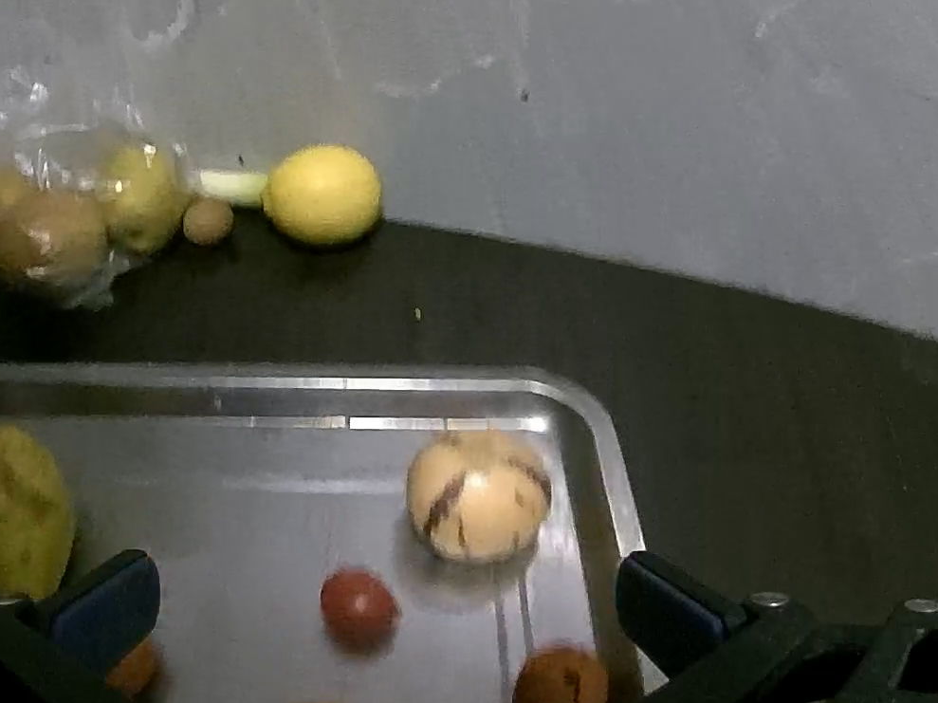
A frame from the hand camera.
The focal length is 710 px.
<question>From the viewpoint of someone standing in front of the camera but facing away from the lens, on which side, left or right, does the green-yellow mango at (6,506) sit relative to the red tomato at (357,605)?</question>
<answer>left</answer>
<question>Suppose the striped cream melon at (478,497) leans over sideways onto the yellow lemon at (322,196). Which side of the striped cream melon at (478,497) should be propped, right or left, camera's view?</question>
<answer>left</answer>
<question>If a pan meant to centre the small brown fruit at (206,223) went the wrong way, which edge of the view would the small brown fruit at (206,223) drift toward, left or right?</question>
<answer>left</answer>
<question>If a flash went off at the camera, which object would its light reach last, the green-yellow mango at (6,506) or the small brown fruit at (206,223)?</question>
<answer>the small brown fruit</answer>
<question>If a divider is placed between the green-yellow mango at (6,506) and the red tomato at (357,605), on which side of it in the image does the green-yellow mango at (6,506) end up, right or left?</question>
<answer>left</answer>
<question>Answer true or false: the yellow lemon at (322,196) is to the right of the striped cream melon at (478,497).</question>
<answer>false</answer>
